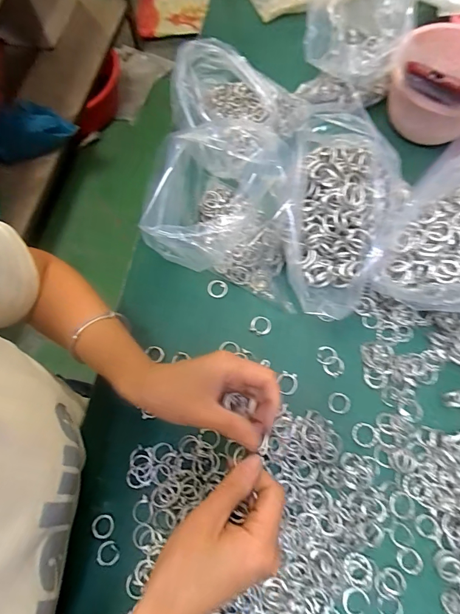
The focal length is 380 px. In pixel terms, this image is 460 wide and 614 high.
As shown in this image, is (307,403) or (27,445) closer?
(27,445)

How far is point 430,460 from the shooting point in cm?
38.8

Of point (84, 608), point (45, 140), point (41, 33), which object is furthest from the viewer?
point (41, 33)

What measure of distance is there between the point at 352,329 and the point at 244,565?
0.942 feet

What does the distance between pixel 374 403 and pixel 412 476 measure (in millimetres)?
77

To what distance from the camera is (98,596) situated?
13.97 inches

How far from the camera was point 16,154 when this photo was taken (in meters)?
1.139

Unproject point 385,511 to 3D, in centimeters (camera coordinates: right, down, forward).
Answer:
(15.3, 20.2, 37.7)

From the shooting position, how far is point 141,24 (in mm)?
1692

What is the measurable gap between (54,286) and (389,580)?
434 millimetres

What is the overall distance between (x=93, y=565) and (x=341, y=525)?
24.2 centimetres

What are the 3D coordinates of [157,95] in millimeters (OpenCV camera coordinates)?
(-303, -888, 1580)

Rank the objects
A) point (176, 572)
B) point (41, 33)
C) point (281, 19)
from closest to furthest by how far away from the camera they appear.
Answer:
1. point (176, 572)
2. point (281, 19)
3. point (41, 33)

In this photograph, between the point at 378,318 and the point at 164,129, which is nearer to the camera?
the point at 378,318

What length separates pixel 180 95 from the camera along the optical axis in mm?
476

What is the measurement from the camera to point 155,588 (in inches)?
8.87

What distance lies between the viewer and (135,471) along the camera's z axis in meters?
0.388

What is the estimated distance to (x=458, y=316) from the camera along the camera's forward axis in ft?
1.376

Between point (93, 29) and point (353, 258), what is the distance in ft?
4.771

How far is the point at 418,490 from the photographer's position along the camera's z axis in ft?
1.245

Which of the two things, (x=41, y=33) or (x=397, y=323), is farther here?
(x=41, y=33)

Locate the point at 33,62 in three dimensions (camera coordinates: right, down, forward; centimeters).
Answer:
(-69.2, -86.0, 131.7)

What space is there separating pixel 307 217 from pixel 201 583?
0.329 meters
